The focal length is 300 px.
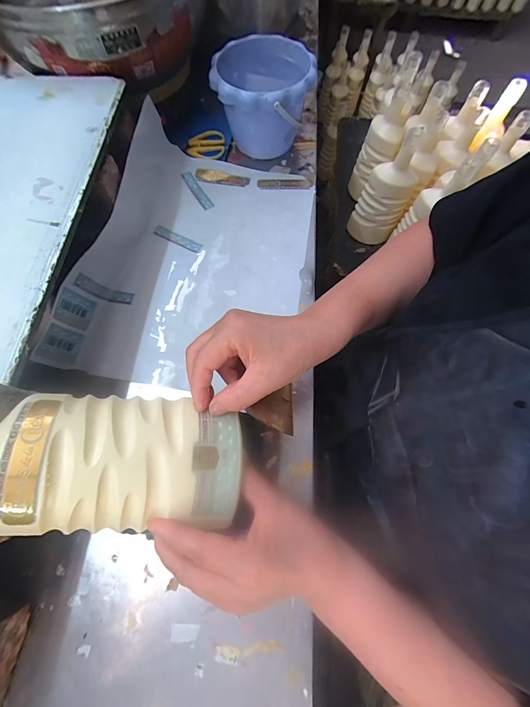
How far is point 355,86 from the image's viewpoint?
1402 mm

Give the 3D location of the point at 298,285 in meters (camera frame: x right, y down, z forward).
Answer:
(0.048, -0.098, 0.437)

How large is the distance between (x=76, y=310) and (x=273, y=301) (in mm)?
265

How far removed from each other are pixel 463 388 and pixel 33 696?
47.7 cm

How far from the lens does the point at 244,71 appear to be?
0.508 metres

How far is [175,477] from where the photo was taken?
0.231 meters

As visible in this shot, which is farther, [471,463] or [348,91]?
[348,91]

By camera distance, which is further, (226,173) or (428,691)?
(226,173)

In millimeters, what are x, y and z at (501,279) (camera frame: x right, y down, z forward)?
(158, -49, 201)

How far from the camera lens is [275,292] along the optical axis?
43.5 centimetres

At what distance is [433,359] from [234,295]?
283 mm

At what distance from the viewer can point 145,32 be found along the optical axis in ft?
1.216

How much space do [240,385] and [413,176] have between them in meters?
0.665

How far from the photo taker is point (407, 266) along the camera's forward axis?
0.304 meters

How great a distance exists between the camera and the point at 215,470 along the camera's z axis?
9.42 inches

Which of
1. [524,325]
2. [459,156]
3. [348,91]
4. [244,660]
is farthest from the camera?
[348,91]

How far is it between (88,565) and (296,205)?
1.838ft

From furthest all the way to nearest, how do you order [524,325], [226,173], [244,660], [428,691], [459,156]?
[459,156] > [226,173] > [244,660] > [428,691] > [524,325]

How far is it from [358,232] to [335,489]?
2.157ft

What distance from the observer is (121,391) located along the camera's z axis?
0.387 m

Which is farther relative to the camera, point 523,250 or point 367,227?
point 367,227

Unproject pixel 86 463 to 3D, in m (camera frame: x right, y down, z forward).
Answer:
(-0.126, 0.078, 0.214)

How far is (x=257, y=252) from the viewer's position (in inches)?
18.18
